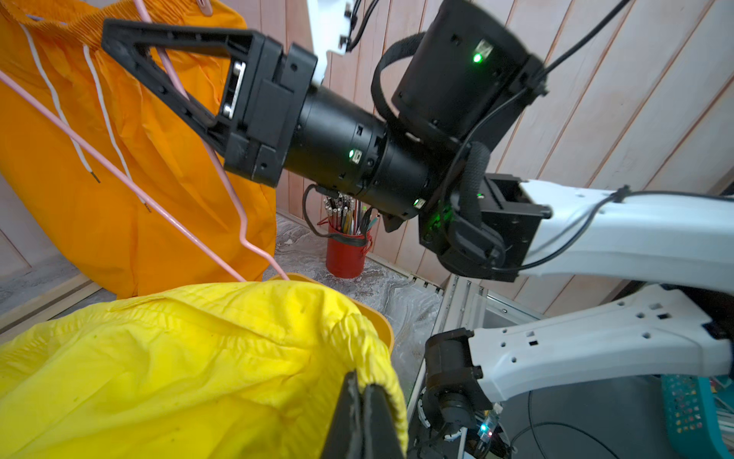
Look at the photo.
In this image, is the orange shorts seen at [99, 222] over 0.9 m away from the camera? Yes or no?
=> no
i need the depth for the spot at pixel [449, 117]
In meters, please.
=> 0.149 m
Estimate the camera's range to the red pen cup seen at [345, 254]. In meters, please.
=> 0.544 m
